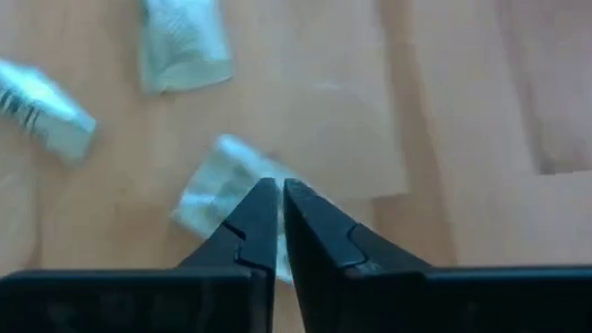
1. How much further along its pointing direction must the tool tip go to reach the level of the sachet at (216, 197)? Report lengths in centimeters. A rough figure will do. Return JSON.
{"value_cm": 1}
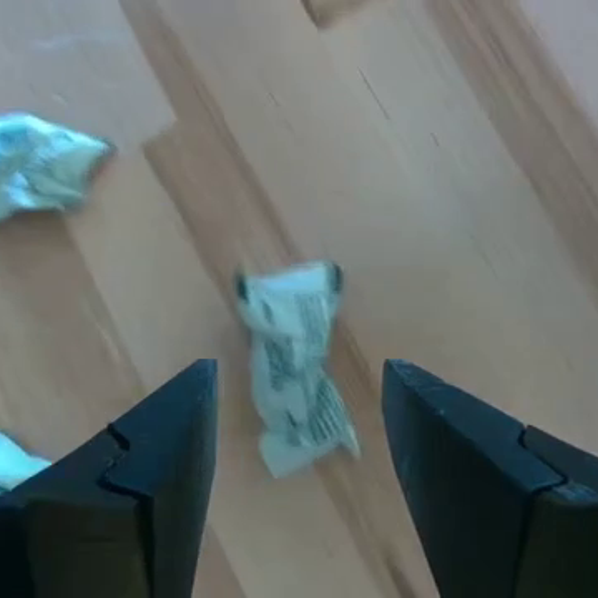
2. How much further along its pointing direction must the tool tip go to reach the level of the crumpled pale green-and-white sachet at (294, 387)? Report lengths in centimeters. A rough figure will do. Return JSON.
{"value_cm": 2}
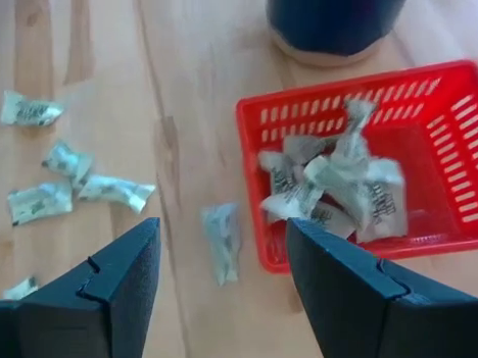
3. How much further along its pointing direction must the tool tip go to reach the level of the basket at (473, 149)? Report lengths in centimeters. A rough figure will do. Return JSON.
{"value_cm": 11}
